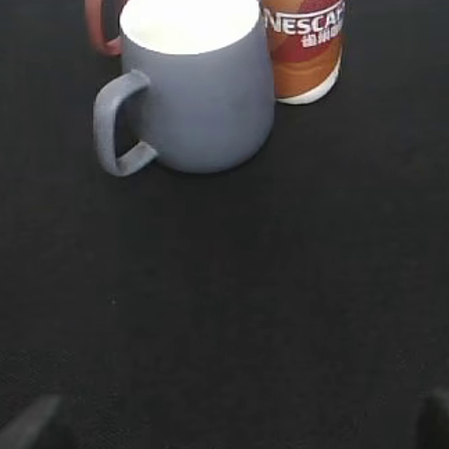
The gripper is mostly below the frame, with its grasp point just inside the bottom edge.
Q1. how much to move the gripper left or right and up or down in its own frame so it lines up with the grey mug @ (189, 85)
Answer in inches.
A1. left by 0.8 inches; up by 1.5 inches

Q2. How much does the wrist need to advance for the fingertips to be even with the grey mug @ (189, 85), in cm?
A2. 20.5 centimetres

